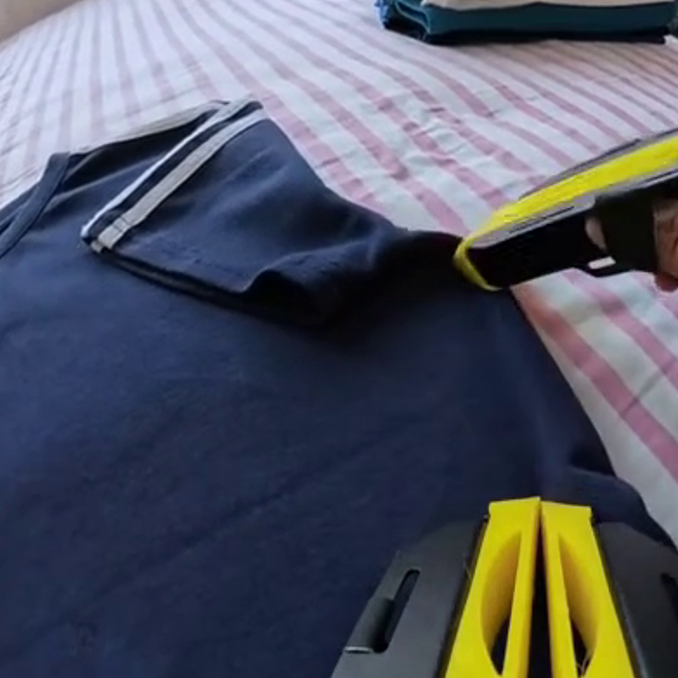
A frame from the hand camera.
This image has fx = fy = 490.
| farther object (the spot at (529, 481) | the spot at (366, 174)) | spot at (366, 174) |
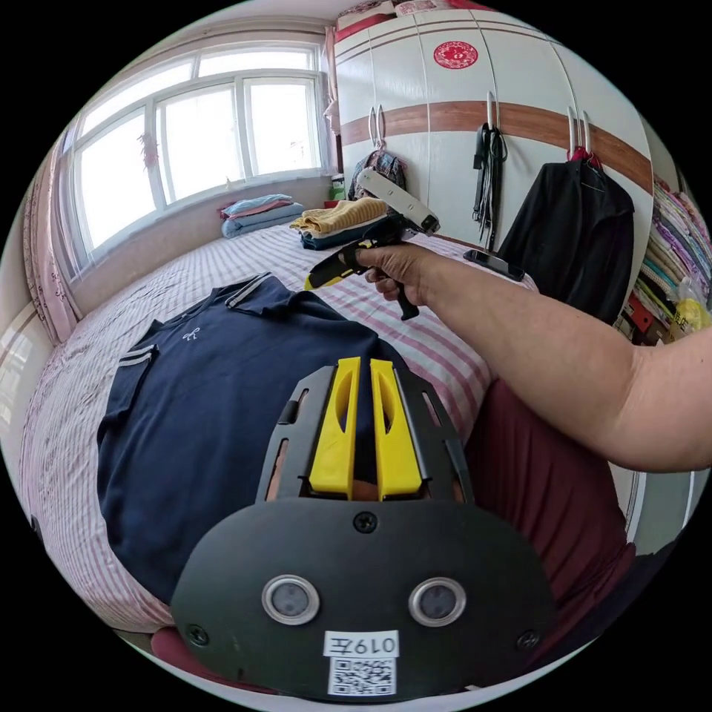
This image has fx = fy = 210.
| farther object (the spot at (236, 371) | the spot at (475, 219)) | spot at (475, 219) |
